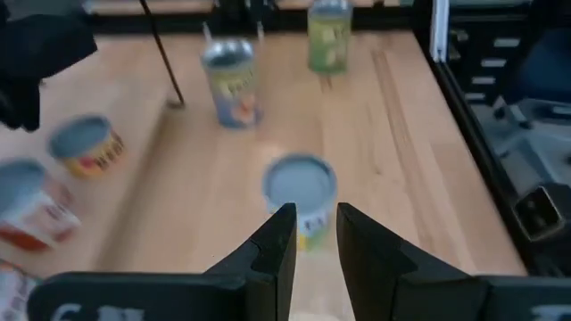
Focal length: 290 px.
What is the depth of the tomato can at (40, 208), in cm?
25.2
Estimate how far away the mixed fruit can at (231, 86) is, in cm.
36.9
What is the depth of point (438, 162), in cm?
36.0
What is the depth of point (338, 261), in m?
0.287
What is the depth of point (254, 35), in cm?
57.4
